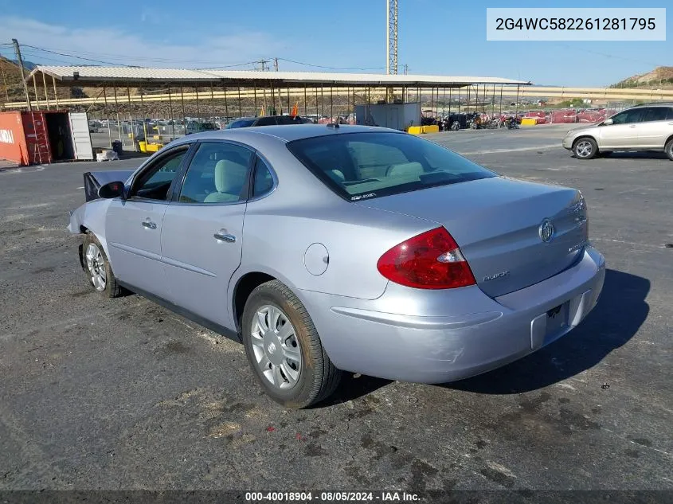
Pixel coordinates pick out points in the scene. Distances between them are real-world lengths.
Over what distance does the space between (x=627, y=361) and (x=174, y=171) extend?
11.1ft

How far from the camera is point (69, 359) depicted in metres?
3.87

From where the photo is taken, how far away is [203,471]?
2.61 metres

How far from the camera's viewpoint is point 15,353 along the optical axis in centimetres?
401

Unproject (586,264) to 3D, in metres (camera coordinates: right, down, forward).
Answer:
(1.48, 0.08, 3.22)

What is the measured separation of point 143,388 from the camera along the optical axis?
342cm

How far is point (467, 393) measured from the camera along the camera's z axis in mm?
3223

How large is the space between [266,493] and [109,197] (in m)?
2.95

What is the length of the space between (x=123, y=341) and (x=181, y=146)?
1.54 m

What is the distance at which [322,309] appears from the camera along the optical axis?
2.73 meters

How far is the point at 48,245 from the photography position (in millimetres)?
7352

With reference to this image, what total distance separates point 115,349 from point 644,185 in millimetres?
10591

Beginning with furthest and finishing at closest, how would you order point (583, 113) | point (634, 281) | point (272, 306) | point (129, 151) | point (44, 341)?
point (583, 113) → point (129, 151) → point (634, 281) → point (44, 341) → point (272, 306)

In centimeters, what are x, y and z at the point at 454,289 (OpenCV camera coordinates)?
(54, 17, 252)

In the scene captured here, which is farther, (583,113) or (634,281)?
(583,113)

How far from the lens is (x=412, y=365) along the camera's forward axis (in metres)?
2.56

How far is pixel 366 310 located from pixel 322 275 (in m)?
0.30

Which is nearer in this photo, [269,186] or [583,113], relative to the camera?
[269,186]

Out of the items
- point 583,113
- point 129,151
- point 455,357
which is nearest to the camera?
point 455,357

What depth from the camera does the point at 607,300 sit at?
4.58m

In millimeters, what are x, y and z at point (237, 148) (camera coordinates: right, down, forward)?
(-643, -674, 3555)

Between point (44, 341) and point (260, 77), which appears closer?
point (44, 341)

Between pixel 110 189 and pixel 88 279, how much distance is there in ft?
4.89
